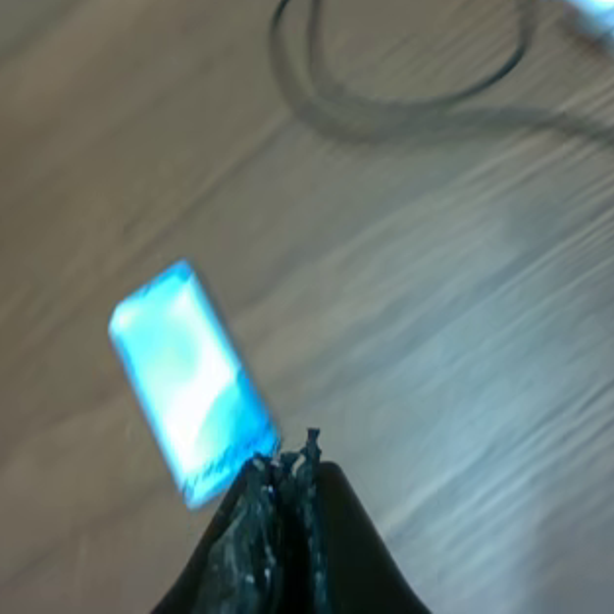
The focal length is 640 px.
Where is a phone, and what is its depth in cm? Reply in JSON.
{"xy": [201, 401], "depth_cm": 44.5}
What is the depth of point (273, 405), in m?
0.433
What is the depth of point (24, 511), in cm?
47.0
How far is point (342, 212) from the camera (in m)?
0.459
